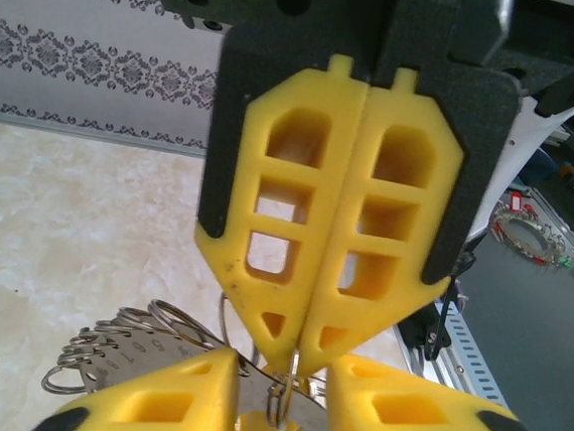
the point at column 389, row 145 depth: 7.7 cm
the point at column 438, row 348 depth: 50.5 cm
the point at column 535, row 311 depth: 65.1 cm
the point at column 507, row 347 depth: 57.0 cm
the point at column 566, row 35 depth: 9.2 cm
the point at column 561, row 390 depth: 54.7 cm
